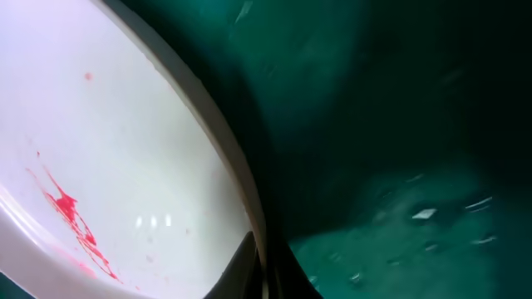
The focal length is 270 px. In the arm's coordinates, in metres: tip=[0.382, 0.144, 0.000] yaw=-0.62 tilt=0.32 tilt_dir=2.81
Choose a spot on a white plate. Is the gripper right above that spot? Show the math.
White plate: at (128, 185)
Spot straight below the gripper: (266, 237)
Error right in the image ~ -0.058 m
Error up in the image ~ 0.012 m
Image right, in the arm's axes = (cos(yaw), sin(yaw)) = (cos(-0.62), sin(-0.62)) = (0.814, -0.581)
Image up, in the arm's axes = (-sin(yaw), cos(yaw)) = (0.581, 0.814)
Move = error right * image right + error up * image up = -0.058 * (0.814, -0.581) + 0.012 * (0.581, 0.814) = (-0.040, 0.043) m
Goal = tip + move = (0.382, 0.144) + (-0.040, 0.043) = (0.342, 0.187) m
Length of the move = sqrt((-0.040)**2 + 0.043**2) = 0.059 m
Lined up (within 0.02 m)? 0.059 >= 0.02, so no
